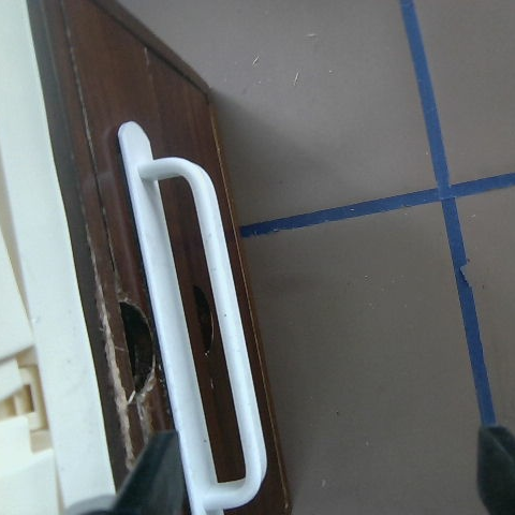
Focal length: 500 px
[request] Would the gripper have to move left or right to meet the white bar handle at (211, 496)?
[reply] Left
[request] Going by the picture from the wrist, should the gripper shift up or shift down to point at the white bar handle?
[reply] Down
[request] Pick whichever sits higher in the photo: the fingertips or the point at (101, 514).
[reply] The fingertips
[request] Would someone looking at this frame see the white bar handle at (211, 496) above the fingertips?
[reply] No
